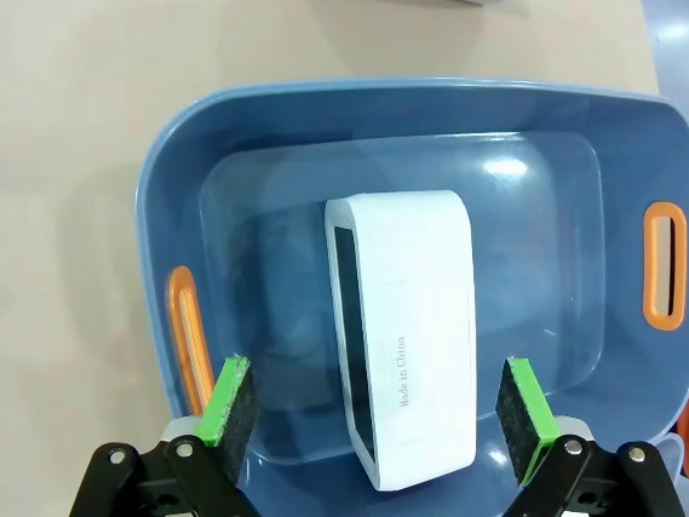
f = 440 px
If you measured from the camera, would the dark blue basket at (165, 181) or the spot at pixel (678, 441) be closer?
the dark blue basket at (165, 181)
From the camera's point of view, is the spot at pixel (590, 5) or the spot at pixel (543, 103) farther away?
the spot at pixel (590, 5)
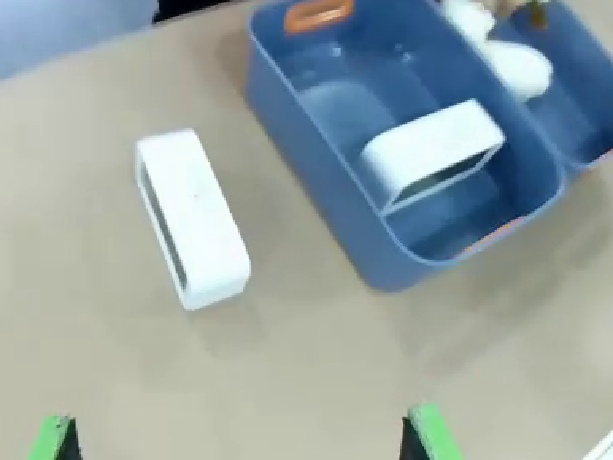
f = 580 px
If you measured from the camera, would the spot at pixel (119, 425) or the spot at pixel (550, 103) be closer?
the spot at pixel (119, 425)
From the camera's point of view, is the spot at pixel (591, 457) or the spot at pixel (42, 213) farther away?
the spot at pixel (591, 457)
